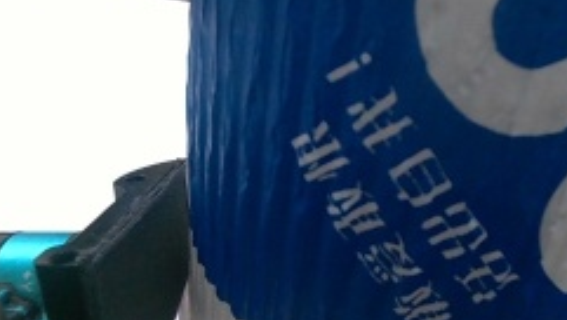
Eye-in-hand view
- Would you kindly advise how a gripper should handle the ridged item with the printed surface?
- Grip it gently and evenly so that its ridged surface isn't crushed or scuffed.
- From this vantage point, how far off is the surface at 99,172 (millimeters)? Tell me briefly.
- Roughly 303 mm from the viewpoint.
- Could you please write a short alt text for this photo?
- A close-up of a blue ridged surface with pale printed characters, beside a black part and a bit of turquoise against a white background.
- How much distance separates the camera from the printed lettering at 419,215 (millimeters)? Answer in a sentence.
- It's about 51 mm away.
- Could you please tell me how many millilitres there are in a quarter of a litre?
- 250 millilitres
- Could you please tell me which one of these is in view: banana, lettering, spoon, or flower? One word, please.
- Lettering
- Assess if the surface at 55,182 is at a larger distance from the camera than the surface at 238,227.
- yes
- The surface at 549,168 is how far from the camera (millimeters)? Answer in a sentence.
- The camera is 47 mm from the surface at 549,168.
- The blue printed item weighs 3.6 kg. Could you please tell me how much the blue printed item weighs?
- The blue printed item weighs 3.6 kg.
